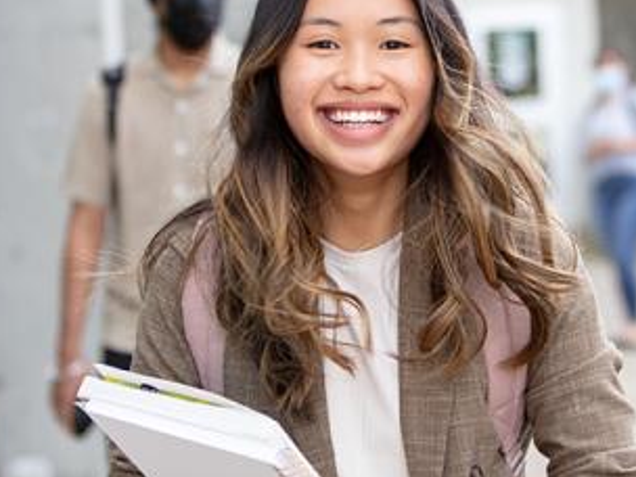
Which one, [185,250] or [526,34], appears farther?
[526,34]

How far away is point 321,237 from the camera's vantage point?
7.78 ft

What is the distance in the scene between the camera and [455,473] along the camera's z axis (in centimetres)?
228

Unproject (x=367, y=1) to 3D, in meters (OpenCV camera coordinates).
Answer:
(0.06, -0.28, 2.28)

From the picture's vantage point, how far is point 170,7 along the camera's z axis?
4.95 meters

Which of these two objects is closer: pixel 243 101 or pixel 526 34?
pixel 243 101

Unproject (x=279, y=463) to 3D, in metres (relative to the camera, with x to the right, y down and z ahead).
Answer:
(-0.04, 0.23, 1.98)

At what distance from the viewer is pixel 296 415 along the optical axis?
2.28 meters

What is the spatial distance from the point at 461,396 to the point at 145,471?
0.38 meters

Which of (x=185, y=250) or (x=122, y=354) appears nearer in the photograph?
(x=185, y=250)

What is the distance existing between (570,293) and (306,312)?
0.32 m

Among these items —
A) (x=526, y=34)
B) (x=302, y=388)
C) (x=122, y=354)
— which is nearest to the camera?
(x=302, y=388)

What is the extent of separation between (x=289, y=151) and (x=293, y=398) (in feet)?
1.08

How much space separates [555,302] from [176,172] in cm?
284

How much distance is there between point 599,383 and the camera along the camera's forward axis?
2.31 metres

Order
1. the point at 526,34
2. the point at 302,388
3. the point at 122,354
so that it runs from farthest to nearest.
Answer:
the point at 526,34 → the point at 122,354 → the point at 302,388

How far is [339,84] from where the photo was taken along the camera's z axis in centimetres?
227

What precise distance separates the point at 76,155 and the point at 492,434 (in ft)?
9.70

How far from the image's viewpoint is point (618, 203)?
43.3 feet

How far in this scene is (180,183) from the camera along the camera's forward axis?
505 cm

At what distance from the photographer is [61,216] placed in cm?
838

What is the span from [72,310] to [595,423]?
289 centimetres

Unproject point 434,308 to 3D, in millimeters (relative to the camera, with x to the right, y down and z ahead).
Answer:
(136, 82, 2290)
